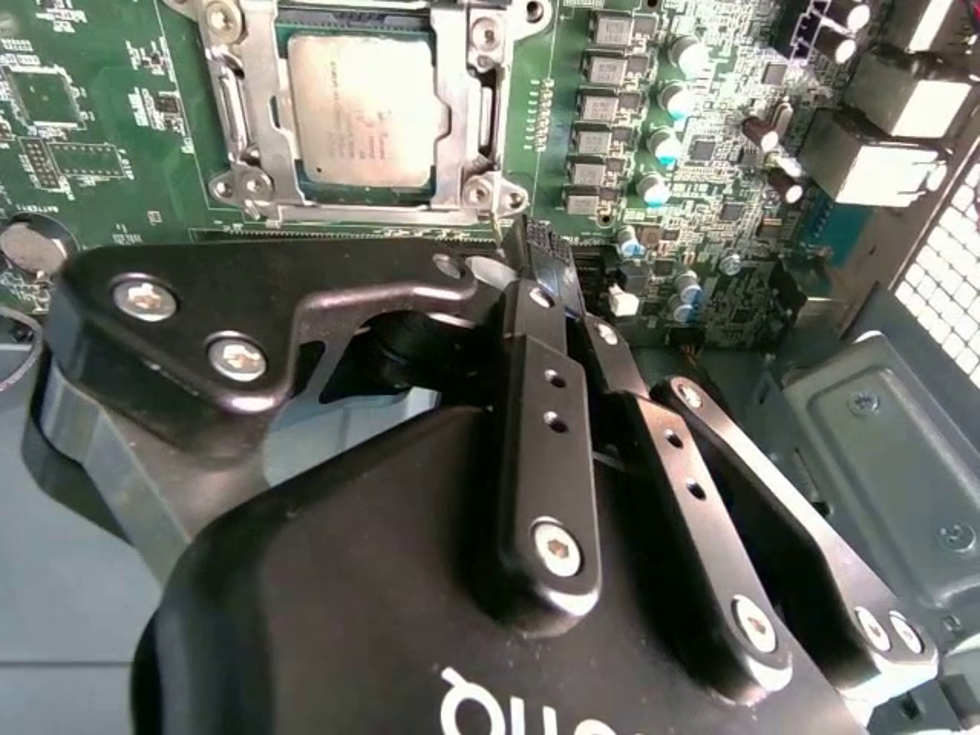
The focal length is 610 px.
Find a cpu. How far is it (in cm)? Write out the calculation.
Location: (363, 112)
Endpoints: (294, 111), (447, 111)
Size in pixels = 447 - 294 = 153 px
True size: about 4.4 cm
Distance from the camera = focal length * true size / size in pixels = 610 * 4.4 / 153 = 17.5 cm
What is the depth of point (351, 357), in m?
0.113
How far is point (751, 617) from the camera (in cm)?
7.2
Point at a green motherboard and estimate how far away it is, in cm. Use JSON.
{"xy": [92, 137], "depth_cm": 18.5}
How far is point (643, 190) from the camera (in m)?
0.197
